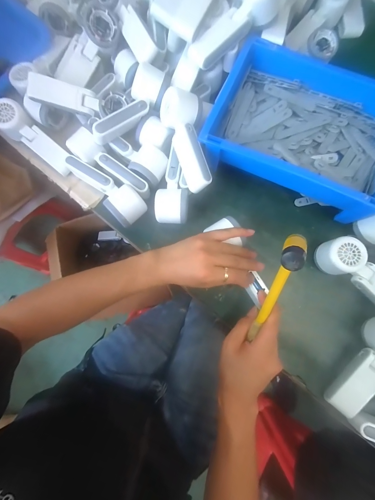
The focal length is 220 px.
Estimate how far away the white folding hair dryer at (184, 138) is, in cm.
35.8
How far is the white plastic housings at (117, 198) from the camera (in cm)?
40.1
